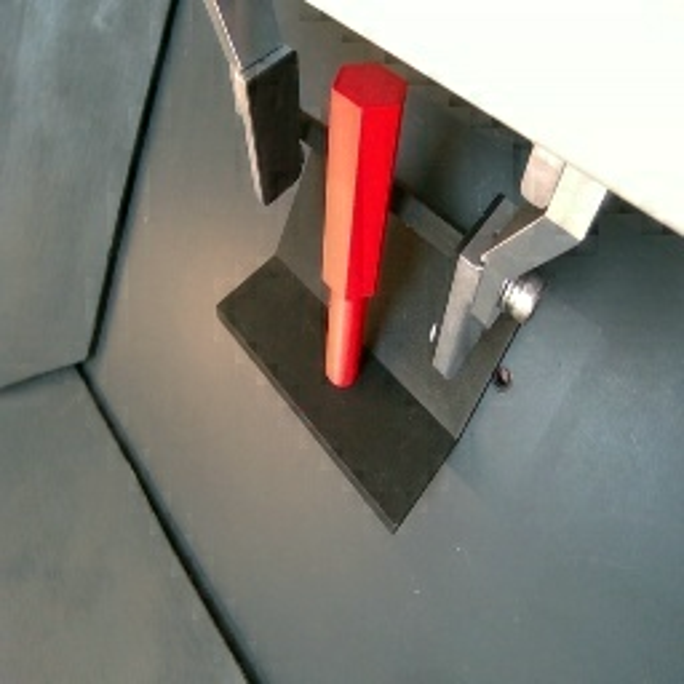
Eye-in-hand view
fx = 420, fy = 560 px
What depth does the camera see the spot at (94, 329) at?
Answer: approx. 0.344 m
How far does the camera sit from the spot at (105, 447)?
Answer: approx. 0.325 m
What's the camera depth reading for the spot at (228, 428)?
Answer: approx. 0.263 m
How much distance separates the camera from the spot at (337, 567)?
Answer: approx. 0.220 m
